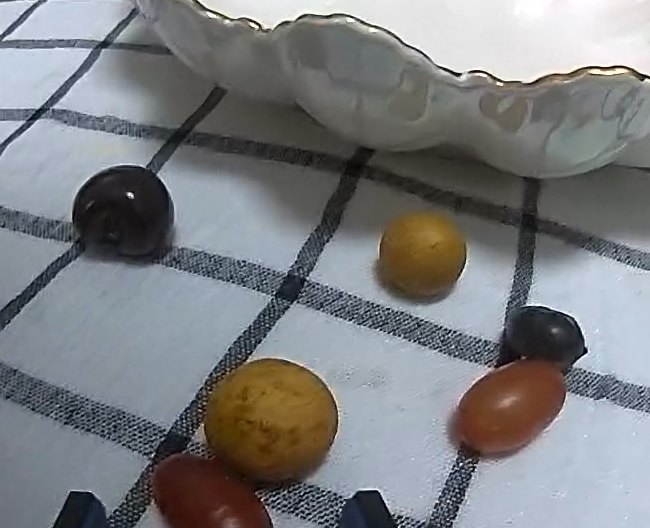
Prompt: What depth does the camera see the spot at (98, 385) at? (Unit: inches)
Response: 5.5

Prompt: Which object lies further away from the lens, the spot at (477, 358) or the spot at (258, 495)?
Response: spot at (477, 358)

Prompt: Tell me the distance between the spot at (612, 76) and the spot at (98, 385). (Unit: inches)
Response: 5.5

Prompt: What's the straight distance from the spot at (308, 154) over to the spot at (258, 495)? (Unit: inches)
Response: 4.6

